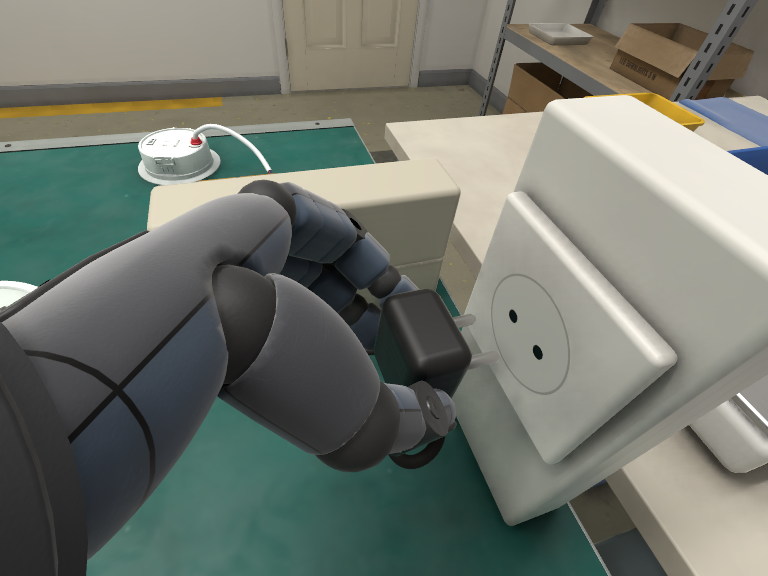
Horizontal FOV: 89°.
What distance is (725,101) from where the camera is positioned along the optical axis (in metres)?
0.744

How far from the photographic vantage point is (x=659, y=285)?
0.112m

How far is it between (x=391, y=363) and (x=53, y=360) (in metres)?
0.108

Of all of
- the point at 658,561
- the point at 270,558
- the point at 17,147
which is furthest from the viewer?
the point at 17,147

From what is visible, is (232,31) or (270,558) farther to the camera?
(232,31)

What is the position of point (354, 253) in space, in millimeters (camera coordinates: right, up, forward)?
(-11, 13, 149)

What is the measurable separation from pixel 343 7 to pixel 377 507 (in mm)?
2607

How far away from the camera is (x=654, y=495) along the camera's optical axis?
0.828 ft

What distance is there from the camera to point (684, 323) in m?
0.107

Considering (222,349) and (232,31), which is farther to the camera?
(232,31)

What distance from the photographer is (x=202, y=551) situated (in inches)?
8.45

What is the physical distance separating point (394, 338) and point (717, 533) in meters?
0.263

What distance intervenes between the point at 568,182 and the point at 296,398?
118mm

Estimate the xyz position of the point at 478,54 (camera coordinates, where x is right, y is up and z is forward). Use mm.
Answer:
(625, 1544, 2583)

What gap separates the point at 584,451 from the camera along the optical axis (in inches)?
6.08

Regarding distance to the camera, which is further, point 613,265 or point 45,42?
point 45,42

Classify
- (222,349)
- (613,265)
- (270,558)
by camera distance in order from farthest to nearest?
(270,558)
(613,265)
(222,349)

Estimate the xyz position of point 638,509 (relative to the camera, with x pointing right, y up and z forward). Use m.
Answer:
(0.167, -0.145, 0.256)

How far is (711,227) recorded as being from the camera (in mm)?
96

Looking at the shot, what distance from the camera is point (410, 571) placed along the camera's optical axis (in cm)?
21.6

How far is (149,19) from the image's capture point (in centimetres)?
196.4

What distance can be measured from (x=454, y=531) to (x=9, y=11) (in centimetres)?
274.4

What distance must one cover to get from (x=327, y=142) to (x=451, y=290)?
37.08 inches
